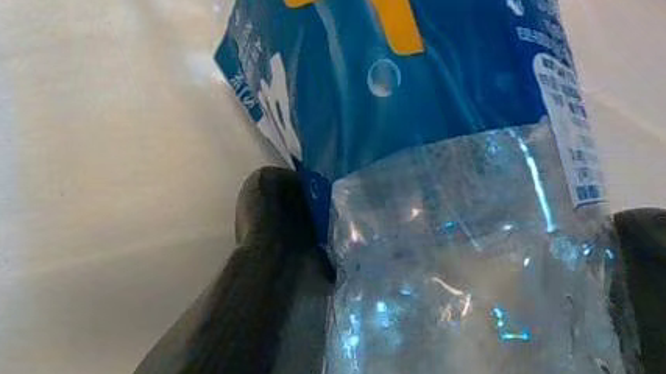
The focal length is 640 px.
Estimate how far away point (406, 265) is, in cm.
8.4
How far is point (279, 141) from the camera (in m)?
0.10
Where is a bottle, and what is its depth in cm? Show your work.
Position in the image: (395, 50)
Edges: (305, 191), (586, 124)
Apparent span = √((586 - 305)² + (191 - 124)²) = 289 px
Physical span ≈ 4.1 cm
Depth = focal length × physical span / apparent span = 640 × 4.1 / 289 = 9.1 cm
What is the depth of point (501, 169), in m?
0.08
